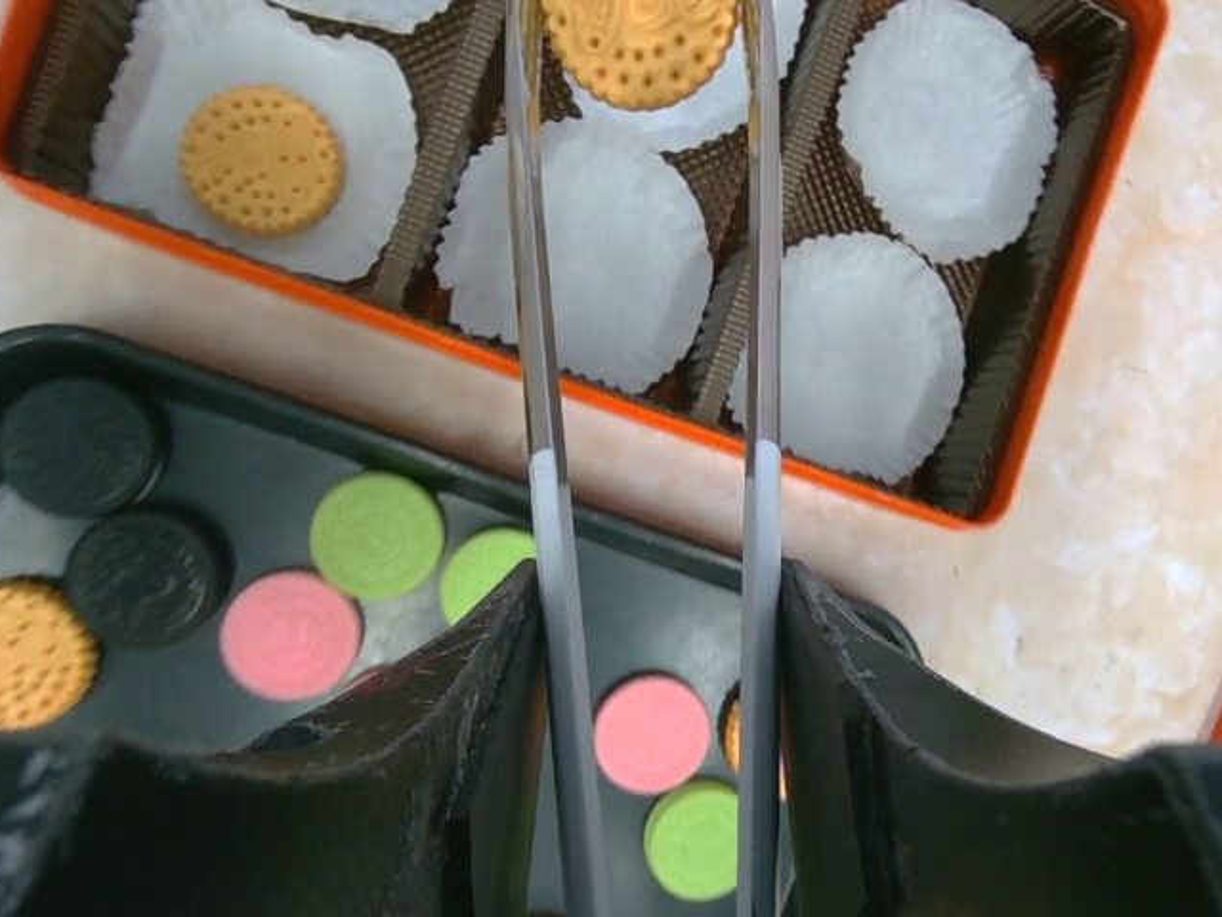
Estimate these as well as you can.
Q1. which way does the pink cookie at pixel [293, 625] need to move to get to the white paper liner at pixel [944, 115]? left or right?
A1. right

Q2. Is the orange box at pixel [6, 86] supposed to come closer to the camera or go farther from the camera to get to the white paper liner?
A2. farther

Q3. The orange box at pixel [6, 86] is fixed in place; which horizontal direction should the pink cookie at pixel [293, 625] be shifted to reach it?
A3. left

